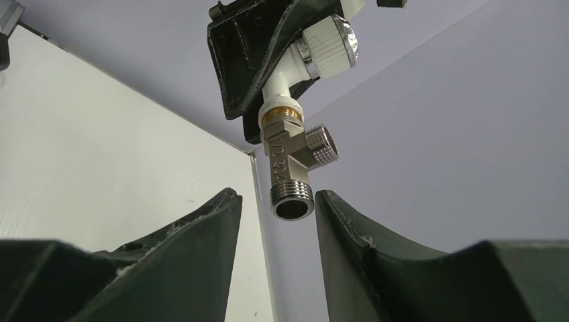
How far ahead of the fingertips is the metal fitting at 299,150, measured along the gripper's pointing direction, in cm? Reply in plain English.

About 1.2 cm.

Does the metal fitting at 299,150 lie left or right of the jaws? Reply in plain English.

Easy: right.

